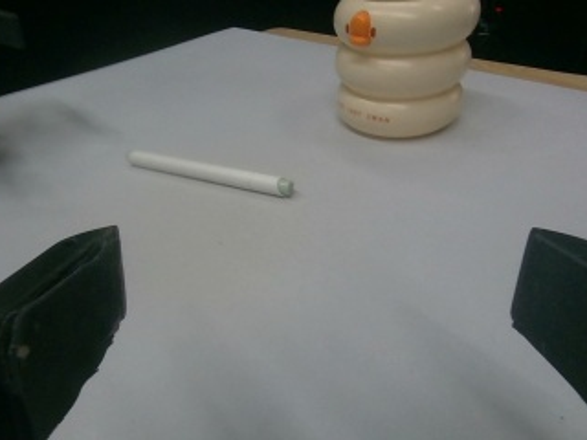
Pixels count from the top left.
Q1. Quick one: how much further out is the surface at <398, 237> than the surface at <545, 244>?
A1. Approx. 15.1 cm

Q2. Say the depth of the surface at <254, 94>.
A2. Approx. 42.7 cm

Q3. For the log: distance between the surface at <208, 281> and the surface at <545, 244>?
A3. Approx. 16.7 cm

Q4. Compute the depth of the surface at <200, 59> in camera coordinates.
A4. Approx. 54.4 cm

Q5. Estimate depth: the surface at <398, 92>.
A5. Approx. 29.5 cm

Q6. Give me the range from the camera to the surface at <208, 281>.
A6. Approx. 21.5 cm

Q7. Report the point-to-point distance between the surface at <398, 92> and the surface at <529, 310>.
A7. Approx. 23.8 cm

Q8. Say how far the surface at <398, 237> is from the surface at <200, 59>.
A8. Approx. 43.1 cm

